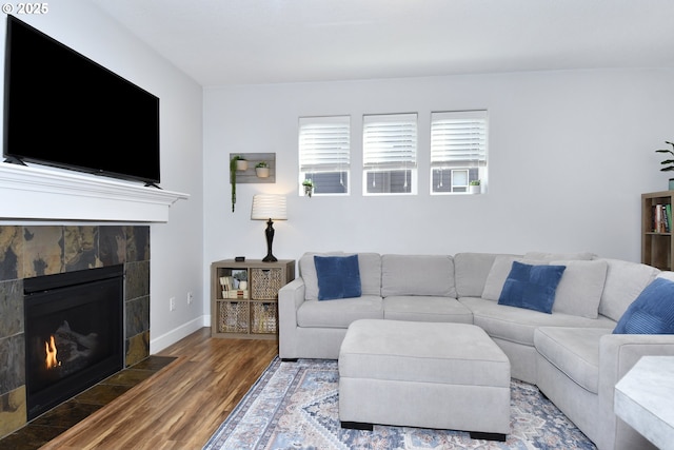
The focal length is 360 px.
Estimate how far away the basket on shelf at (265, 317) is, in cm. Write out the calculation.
Edges: (263, 301), (263, 334)
Real size ≈ 32.6 cm
Apparent size = 334 − 301 = 33 px
Depth = focal length × real size ÷ apparent size = 360 × 32.6 ÷ 33 = 355.6 cm
